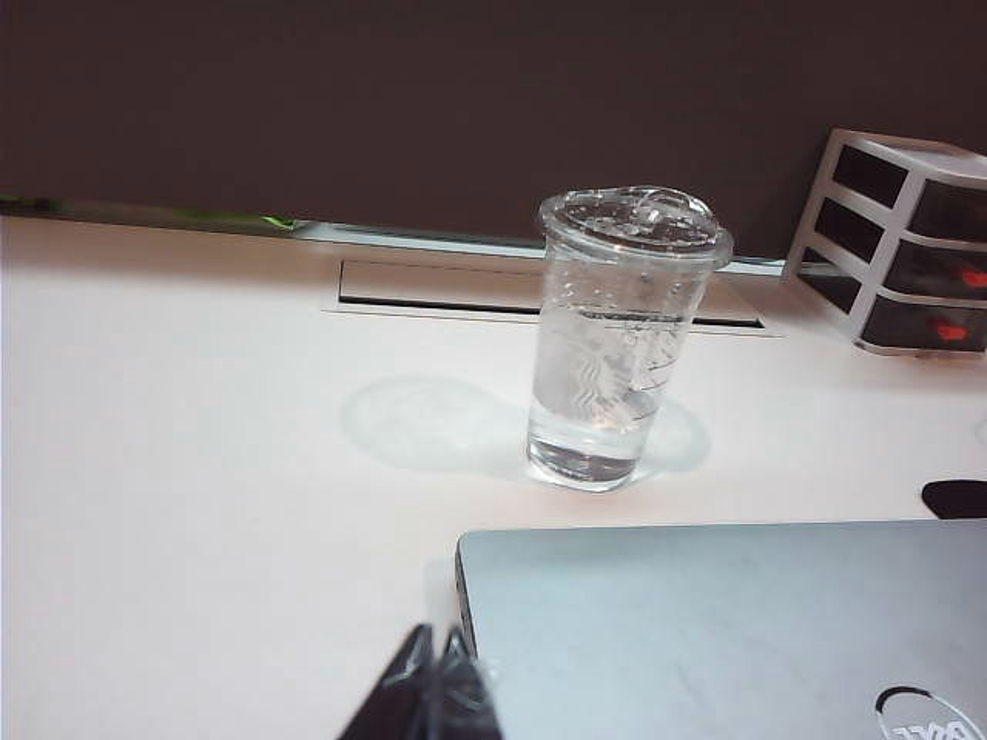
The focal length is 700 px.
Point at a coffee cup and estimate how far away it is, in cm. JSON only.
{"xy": [617, 355], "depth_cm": 33.9}
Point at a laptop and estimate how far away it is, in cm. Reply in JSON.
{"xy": [725, 625], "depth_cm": 28.7}
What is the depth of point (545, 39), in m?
0.596
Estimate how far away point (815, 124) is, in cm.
66.7
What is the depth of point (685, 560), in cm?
31.8
